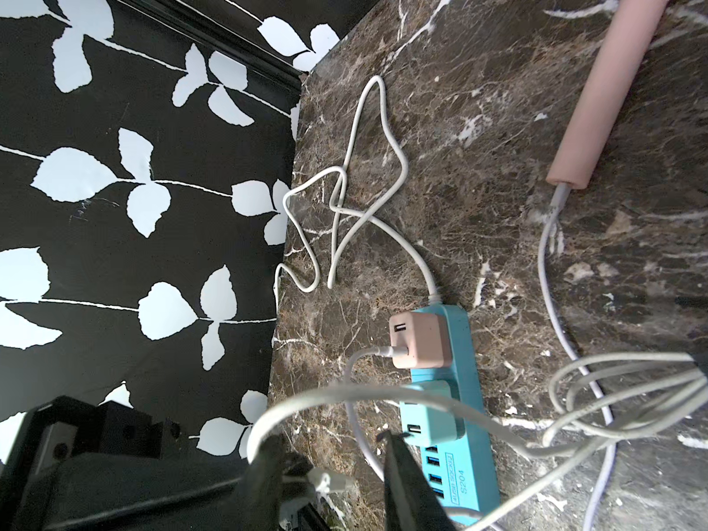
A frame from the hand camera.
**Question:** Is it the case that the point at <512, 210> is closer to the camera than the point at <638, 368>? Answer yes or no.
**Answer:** No.

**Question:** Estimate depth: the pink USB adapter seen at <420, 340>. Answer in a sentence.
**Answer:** That's 23.3 cm.

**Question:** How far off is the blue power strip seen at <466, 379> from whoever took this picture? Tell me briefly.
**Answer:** Around 25.5 cm.

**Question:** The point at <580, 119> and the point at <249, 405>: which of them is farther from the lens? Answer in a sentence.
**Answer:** I think the point at <249, 405>.

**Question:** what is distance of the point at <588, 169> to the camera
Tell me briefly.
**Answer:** Looks like 21.4 cm.

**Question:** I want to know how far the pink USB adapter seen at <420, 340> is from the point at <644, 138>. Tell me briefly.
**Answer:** Approximately 18.8 cm.

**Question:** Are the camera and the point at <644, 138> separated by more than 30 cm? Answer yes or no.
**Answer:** No.

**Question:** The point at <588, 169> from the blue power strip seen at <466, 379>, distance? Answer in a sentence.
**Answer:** I get 16.7 cm.

